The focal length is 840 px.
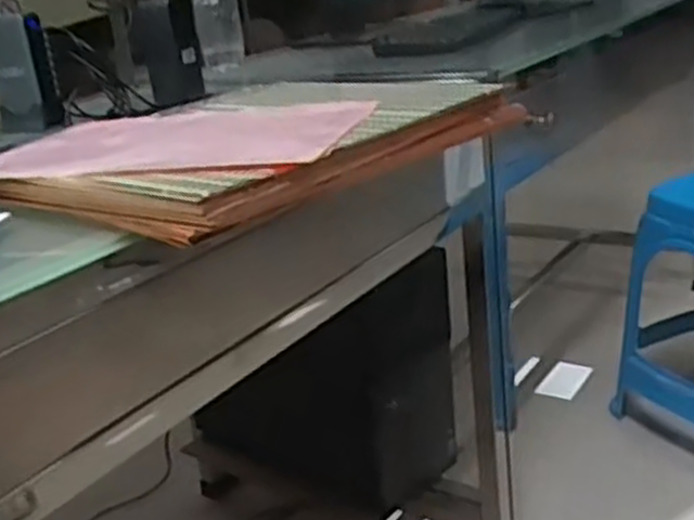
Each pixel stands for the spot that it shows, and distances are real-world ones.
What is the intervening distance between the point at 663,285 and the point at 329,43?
1059 mm

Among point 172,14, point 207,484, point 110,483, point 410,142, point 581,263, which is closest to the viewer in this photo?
point 410,142

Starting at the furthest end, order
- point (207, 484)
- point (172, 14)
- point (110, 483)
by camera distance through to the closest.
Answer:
point (207, 484), point (110, 483), point (172, 14)

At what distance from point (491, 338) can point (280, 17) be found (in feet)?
2.324

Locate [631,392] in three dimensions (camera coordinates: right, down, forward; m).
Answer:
(0.517, 0.241, 1.546)

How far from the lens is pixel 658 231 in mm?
1428

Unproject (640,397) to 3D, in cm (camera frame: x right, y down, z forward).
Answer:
(53.0, 24.8, 154.0)

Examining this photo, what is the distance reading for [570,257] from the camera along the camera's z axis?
1926 millimetres

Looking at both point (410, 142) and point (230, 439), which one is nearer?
point (410, 142)

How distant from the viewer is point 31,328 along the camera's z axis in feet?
1.643

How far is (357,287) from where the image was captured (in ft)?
2.745

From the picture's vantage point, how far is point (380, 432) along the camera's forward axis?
3.922 feet

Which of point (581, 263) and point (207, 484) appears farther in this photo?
point (581, 263)

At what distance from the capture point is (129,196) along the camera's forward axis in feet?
1.800

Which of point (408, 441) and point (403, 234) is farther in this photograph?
point (408, 441)

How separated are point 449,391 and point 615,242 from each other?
3.098 ft

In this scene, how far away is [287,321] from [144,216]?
217 mm

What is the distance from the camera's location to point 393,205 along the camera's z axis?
0.854 meters

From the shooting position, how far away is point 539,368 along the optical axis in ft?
6.274

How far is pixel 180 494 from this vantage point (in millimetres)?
1456

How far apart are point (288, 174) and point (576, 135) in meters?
0.782

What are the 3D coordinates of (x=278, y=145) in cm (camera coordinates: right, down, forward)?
(-5.0, -8.3, 61.1)

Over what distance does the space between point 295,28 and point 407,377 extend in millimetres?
655
